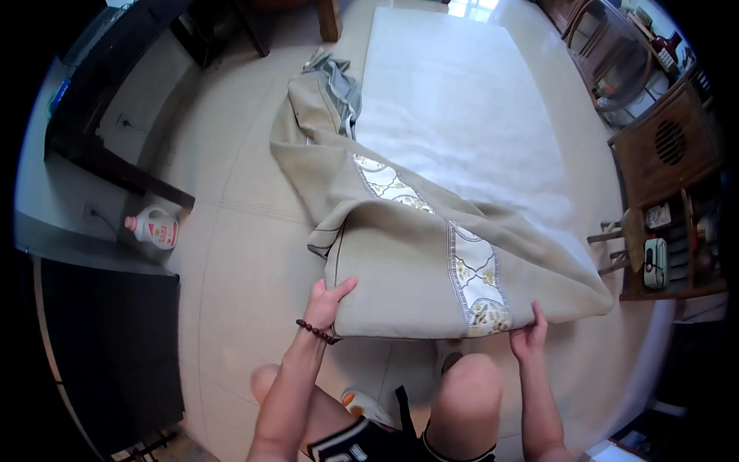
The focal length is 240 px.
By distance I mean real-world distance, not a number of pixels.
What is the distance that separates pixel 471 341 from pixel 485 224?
381 millimetres

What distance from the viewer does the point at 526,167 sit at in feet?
2.585

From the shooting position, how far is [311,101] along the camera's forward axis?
0.858 metres

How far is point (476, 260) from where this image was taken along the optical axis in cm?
46.5

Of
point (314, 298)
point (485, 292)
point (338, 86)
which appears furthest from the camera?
point (338, 86)

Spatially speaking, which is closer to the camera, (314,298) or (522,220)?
(314,298)

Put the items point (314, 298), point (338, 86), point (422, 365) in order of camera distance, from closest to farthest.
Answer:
point (314, 298), point (422, 365), point (338, 86)

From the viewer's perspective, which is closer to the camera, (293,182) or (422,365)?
(422,365)

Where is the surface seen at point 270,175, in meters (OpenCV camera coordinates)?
(-0.422, -0.204, 0.871)

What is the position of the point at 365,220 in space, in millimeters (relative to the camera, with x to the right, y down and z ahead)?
(-21, -12, 495)

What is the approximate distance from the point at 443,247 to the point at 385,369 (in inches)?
19.81

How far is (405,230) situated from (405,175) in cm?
22.9

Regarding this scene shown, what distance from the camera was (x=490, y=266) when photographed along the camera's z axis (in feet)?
1.495

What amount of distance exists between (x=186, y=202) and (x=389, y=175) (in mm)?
926

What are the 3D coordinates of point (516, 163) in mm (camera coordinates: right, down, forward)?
(560, -248, 794)

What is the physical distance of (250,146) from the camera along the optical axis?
0.890 metres

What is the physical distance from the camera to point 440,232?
1.529ft

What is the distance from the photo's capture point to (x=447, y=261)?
0.468 metres

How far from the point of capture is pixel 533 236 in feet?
1.741

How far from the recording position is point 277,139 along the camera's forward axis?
860 millimetres

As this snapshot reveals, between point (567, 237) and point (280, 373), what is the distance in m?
0.980

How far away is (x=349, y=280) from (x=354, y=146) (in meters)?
0.476

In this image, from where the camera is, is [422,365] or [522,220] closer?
[522,220]
